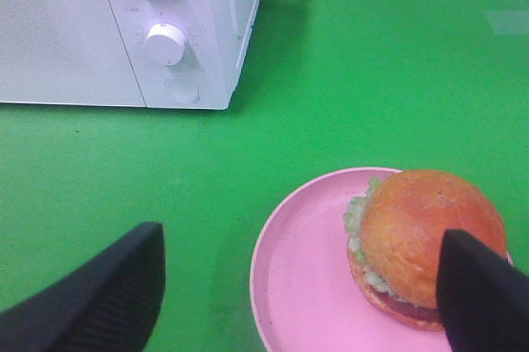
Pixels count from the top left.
Prompt: Which of left or right would make the claim 'the burger isn't on the gripper's ___' a lie, judging by the camera view?
Response: right

Prompt: If I tell the robot to shift its gripper leftward in the camera frame, will that help it reach the burger?
Response: no

